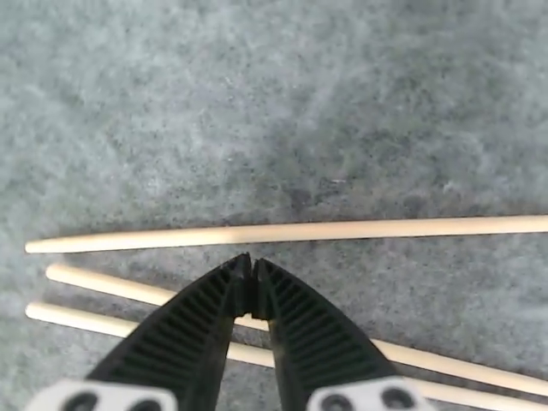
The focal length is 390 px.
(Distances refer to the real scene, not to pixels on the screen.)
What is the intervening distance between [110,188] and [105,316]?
0.045 m

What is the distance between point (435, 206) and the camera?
12.9cm

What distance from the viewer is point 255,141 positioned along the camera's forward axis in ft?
0.411

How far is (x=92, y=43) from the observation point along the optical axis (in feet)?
0.392

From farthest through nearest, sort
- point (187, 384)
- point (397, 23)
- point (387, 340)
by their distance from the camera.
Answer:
point (387, 340) > point (397, 23) > point (187, 384)

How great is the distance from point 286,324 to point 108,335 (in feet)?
0.251

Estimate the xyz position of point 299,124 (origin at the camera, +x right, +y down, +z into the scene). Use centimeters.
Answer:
(0.5, -2.6, 12.4)

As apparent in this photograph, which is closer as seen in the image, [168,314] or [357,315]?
[168,314]

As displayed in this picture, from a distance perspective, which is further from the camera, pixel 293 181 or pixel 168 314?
pixel 293 181

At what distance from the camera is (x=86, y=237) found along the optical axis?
12.9 cm

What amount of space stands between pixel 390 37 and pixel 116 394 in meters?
0.118

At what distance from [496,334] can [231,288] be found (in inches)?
3.88

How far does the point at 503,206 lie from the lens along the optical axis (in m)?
0.130

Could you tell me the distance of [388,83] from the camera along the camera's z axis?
0.122 meters

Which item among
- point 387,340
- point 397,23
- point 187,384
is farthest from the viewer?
point 387,340

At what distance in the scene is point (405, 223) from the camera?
0.128 m

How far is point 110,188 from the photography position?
128 millimetres

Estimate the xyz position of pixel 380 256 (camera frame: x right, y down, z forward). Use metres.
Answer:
(0.034, 0.017, 0.132)

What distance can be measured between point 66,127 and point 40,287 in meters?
0.056

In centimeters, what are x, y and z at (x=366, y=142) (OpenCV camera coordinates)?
(2.7, -2.0, 12.5)

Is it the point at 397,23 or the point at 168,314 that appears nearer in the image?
the point at 168,314

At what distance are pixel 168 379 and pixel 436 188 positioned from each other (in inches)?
3.86

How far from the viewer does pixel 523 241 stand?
132 millimetres
